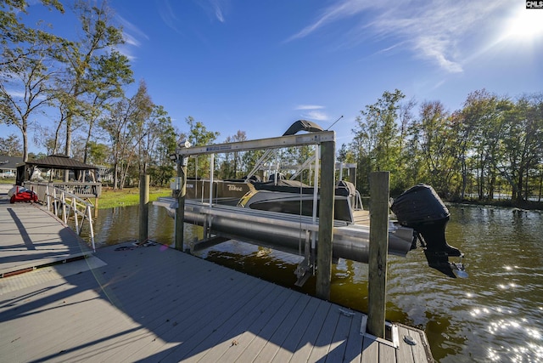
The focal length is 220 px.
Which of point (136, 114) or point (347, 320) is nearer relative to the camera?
point (347, 320)

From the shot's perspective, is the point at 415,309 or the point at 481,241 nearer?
the point at 415,309

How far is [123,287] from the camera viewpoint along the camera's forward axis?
3.23 meters

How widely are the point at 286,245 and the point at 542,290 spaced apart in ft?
18.8

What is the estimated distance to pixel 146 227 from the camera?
5383mm

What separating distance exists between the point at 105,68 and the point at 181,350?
2491 cm

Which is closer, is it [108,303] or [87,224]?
[108,303]

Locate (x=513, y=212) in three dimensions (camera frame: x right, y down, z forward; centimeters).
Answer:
(1854, 234, 1683)

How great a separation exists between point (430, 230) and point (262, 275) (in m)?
3.55

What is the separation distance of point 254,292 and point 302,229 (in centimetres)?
129

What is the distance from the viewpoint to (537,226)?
11516 mm

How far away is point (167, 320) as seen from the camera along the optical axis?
2502mm

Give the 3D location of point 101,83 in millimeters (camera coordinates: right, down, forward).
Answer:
(-14458, -8293, 18688)

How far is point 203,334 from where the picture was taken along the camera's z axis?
2.29 meters

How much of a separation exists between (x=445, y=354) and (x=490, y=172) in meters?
31.2

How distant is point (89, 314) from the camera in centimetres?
257

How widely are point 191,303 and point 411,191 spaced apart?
11.9 feet

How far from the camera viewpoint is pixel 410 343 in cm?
227

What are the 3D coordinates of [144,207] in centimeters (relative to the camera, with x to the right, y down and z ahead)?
(-304, 63, 528)

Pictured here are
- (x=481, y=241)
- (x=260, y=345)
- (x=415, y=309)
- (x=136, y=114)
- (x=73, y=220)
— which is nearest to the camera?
(x=260, y=345)

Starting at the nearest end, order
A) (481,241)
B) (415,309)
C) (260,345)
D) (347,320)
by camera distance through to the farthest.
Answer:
(260,345) → (347,320) → (415,309) → (481,241)

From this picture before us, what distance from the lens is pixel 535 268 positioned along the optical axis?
19.6ft

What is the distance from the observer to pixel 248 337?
89.8 inches
